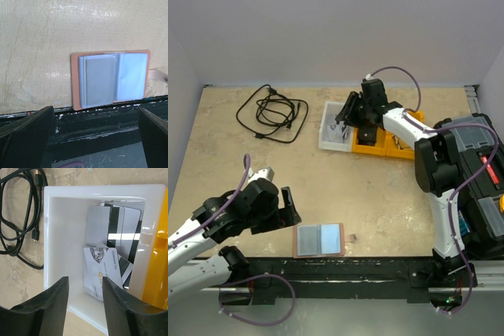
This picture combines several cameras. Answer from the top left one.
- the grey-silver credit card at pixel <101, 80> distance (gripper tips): 5.1 inches
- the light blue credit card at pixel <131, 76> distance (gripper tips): 6.6 inches
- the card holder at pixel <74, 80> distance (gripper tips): 4.8 inches
